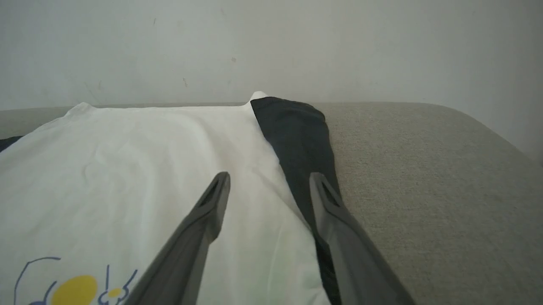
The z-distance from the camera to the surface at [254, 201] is seventeen centimetres.
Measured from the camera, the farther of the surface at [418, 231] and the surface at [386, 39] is the surface at [386, 39].
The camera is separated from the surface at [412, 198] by eighteen centimetres.
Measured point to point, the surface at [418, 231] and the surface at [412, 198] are three centimetres apart.
